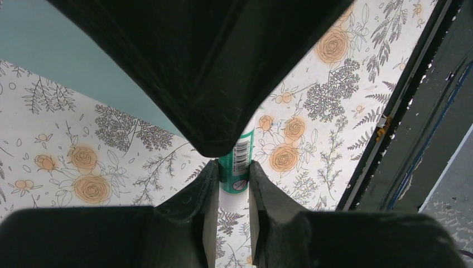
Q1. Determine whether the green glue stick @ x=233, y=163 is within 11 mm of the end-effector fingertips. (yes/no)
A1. No

